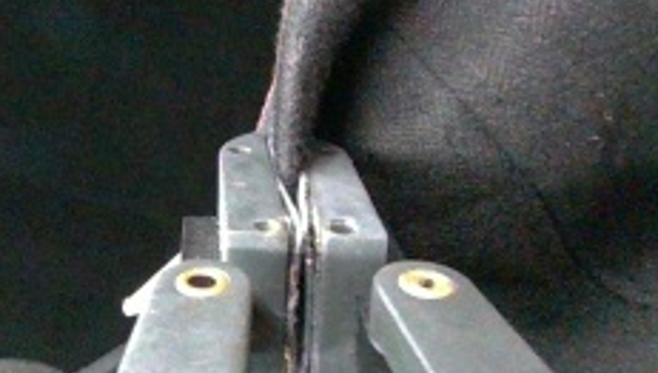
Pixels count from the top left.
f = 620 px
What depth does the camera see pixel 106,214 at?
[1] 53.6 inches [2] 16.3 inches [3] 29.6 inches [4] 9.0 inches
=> [1] 53.6 inches
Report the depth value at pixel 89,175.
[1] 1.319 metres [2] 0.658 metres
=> [1] 1.319 metres
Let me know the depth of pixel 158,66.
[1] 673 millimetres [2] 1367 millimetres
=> [2] 1367 millimetres
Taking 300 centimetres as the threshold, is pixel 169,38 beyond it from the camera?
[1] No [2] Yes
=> [1] No
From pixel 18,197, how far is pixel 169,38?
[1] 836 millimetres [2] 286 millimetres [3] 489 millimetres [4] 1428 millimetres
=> [3] 489 millimetres
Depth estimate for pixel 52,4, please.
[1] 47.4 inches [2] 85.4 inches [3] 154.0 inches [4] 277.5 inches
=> [1] 47.4 inches
